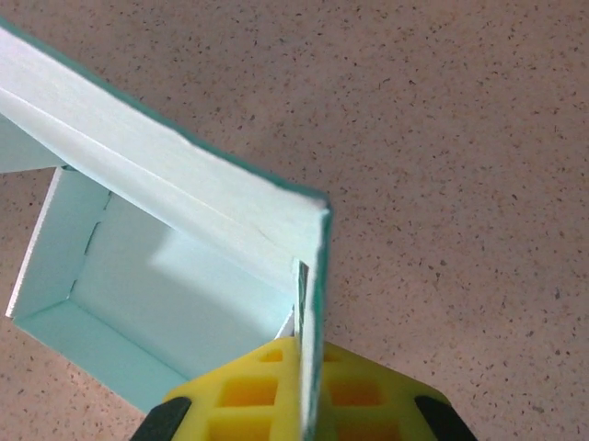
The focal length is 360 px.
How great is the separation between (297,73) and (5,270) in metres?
0.256

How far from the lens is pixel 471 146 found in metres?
0.257

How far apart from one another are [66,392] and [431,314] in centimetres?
25.0

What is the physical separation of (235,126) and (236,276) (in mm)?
113

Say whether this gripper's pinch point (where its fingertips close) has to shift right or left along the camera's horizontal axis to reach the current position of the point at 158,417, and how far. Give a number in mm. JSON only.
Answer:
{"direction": "left", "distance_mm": 24}

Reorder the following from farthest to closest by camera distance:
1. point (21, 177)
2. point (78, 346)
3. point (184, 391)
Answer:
point (21, 177)
point (78, 346)
point (184, 391)

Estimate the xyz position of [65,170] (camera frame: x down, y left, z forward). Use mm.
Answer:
(-29, 124, 193)

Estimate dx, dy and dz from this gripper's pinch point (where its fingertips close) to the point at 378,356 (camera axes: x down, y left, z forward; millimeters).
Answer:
(53, -53, 144)

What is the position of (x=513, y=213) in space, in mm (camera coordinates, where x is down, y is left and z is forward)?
(-7, -152, 249)

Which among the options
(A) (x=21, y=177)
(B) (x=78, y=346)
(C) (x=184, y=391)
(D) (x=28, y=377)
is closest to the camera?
(C) (x=184, y=391)

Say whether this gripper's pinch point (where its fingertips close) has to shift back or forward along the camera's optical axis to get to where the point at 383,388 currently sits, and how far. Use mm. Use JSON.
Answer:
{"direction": "back", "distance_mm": 26}

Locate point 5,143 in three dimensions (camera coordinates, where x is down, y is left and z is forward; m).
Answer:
(-0.034, 0.122, 0.149)

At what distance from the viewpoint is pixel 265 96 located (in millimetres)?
268

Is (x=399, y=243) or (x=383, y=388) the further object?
(x=399, y=243)

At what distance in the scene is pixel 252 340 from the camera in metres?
0.222

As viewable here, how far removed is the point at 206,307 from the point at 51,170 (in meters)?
0.160

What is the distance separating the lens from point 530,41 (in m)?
0.268

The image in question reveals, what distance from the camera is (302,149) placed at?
26.1 centimetres

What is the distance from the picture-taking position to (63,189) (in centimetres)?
20.2

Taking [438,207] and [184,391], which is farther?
[438,207]

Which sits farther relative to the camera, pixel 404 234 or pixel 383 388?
pixel 404 234

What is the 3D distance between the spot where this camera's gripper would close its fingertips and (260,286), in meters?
0.126

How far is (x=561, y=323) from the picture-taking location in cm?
23.7

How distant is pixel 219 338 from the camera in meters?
0.227

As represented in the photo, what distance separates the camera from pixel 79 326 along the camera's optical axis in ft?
0.760

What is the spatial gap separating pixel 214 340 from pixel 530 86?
0.287 meters

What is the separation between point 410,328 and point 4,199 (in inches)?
12.03
